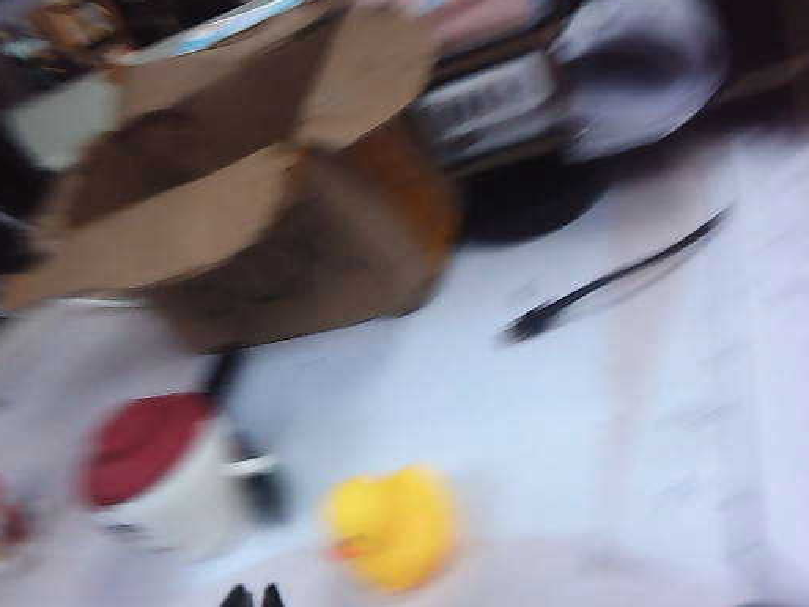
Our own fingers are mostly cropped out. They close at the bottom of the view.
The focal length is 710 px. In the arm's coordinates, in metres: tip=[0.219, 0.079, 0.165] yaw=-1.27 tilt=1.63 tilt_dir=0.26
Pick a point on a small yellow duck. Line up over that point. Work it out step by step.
Small yellow duck: pixel (395, 529)
Going straight down, the gripper lands: below the picture
Gap right in the picture ≈ -0.022 m
Gap up in the picture ≈ 0.130 m
Picture right, in the arm's axes = (cos(yaw), sin(yaw)) = (cos(-1.27), sin(-1.27)) = (0.296, -0.955)
Picture up, in the arm's axes = (-sin(yaw), cos(yaw)) = (0.955, 0.296)
Move = gap right × picture right + gap up × picture up = -0.022 × (0.296, -0.955) + 0.130 × (0.955, 0.296) = (0.118, 0.059) m
New position = tip + move = (0.219, 0.079) + (0.118, 0.059) = (0.337, 0.138) m
Length of the move = √(0.118² + 0.059²) = 0.132 m
Lined up before moving (within 0.02 m)? 0.132 ≥ 0.02, so no
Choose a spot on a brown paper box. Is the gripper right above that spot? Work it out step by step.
Brown paper box: pixel (273, 217)
Going straight down, the gripper lands: below the picture
Gap right in the picture ≈ -0.032 m
Gap up in the picture ≈ 0.239 m
Picture right, in the arm's axes = (cos(yaw), sin(yaw)) = (cos(-1.27), sin(-1.27)) = (0.296, -0.955)
Picture up, in the arm's axes = (-sin(yaw), cos(yaw)) = (0.955, 0.296)
Move = gap right × picture right + gap up × picture up = -0.032 × (0.296, -0.955) + 0.239 × (0.955, 0.296) = (0.219, 0.101) m
New position = tip + move = (0.219, 0.079) + (0.219, 0.101) = (0.438, 0.180) m
Length of the move = √(0.219² + 0.101²) = 0.241 m
Lined up (within 0.02 m)? 0.241 ≥ 0.02, so no
